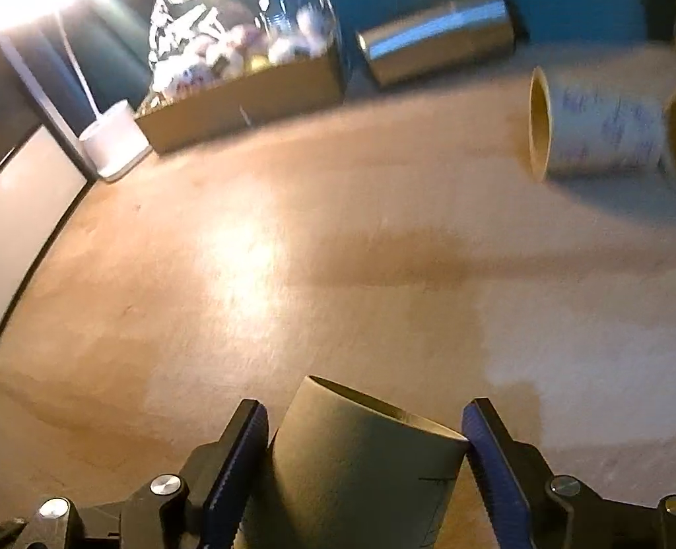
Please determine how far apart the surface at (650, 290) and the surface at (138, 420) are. ~12.5 inches
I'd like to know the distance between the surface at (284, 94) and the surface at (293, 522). Looks like 16.1 inches.
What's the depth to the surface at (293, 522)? It's about 3.4 inches away.
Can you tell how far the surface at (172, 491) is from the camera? Somewhere near 2.8 inches.
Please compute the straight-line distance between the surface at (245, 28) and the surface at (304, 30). roughly 2.6 inches
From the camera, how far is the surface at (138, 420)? Looks like 9.2 inches.
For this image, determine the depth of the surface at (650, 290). 6.9 inches from the camera.
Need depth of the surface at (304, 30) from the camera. Depth: 15.6 inches.
